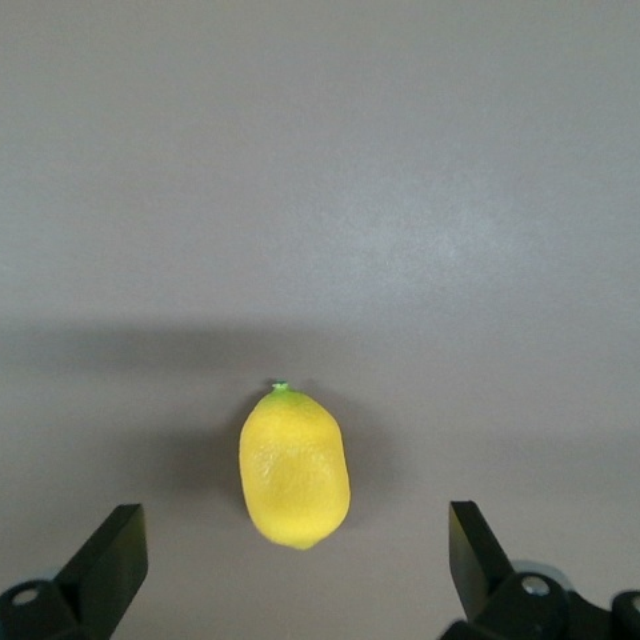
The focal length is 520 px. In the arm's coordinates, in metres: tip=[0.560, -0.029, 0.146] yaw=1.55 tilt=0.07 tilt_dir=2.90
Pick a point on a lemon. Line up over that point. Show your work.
Lemon: pixel (294, 467)
Going straight down, the gripper lands at: (306, 430)
Offset right in the image ~ -0.007 m
Offset up in the image ~ -0.017 m
Image right, in the arm's axes = (cos(yaw), sin(yaw)) = (cos(1.55), sin(1.55)) = (0.021, 1.000)
Image up, in the arm's axes = (-sin(yaw), cos(yaw)) = (-1.000, 0.021)
Move = offset right * image right + offset up * image up = -0.007 * (0.021, 1.000) + (-0.017) * (-1.000, 0.021) = (0.017, -0.007) m
Target = tip + move = (0.560, -0.029) + (0.017, -0.007) = (0.577, -0.036) m
Length of the move = sqrt(0.017**2 + (-0.007)**2) = 0.018 m
Lined up already (within 0.02 m)? 0.018 < 0.02, so yes
